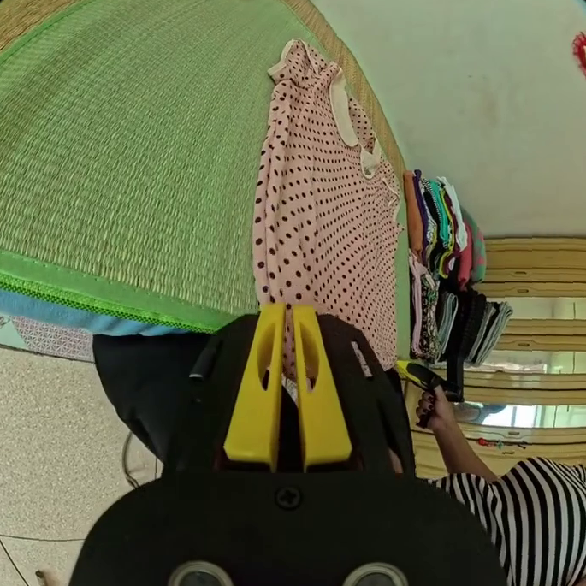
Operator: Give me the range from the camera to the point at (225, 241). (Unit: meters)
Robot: 0.313
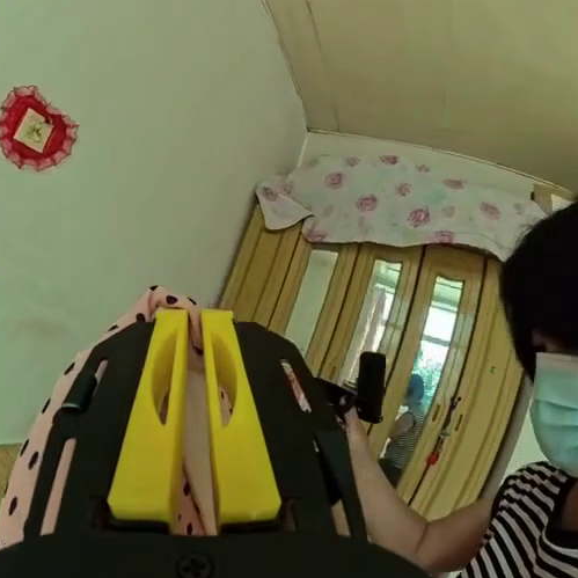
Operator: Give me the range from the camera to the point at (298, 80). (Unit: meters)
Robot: 3.276
